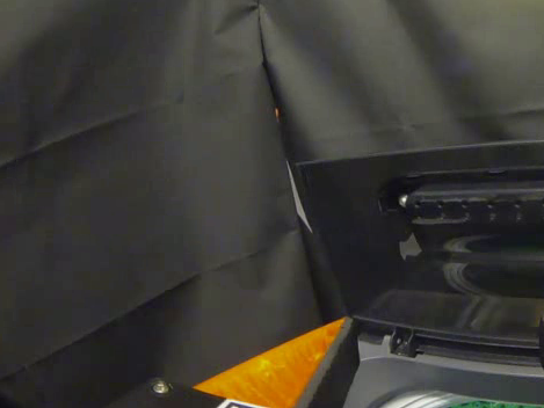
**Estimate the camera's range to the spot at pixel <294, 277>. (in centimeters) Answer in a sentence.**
Looking through the camera, the spot at pixel <294, 277> is about 80 cm away.

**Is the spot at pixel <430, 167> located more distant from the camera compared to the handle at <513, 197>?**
yep

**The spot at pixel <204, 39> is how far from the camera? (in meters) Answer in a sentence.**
The range from the camera to the spot at pixel <204, 39> is 0.71 m.

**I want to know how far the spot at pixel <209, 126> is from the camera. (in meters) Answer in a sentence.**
The spot at pixel <209, 126> appears at a camera distance of 0.73 m.

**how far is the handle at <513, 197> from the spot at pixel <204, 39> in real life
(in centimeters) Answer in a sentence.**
A straight line from the spot at pixel <204, 39> to the handle at <513, 197> would be 69 cm long.

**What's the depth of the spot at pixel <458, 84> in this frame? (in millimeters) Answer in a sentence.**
Seen from the camera, the spot at pixel <458, 84> lies at a depth of 615 mm.

